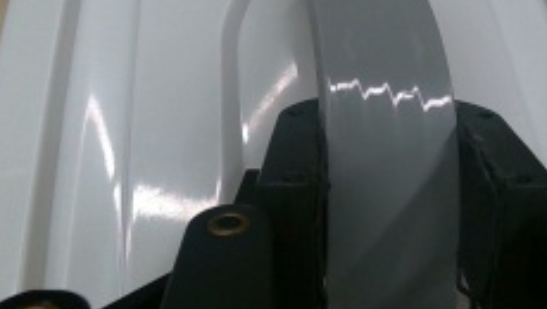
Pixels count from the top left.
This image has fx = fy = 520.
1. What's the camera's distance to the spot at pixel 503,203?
7.1 cm
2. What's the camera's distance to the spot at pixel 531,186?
6.9 cm
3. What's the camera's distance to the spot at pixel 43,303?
6.5 cm
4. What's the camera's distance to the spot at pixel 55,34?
14.3 cm
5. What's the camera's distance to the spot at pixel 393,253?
8.7 cm
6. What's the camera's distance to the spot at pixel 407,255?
8.7 cm
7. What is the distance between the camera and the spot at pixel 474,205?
8.0 cm
